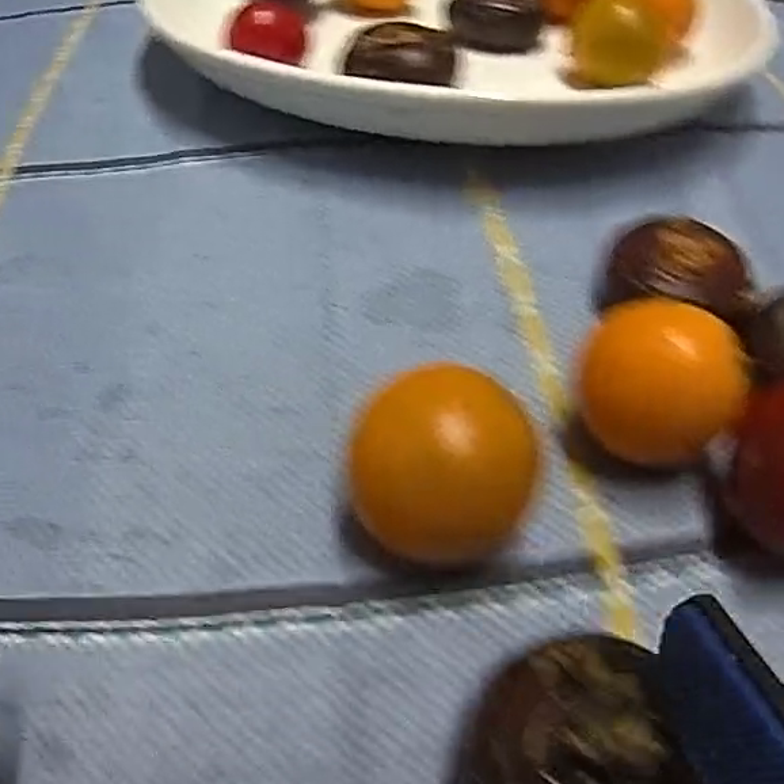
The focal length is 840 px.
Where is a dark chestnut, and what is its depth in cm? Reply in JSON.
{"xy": [395, 48], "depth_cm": 25.8}
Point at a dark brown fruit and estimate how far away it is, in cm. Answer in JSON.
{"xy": [493, 16], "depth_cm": 29.4}
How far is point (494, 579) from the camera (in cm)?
15.8
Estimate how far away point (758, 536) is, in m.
0.15
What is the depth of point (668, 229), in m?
0.20
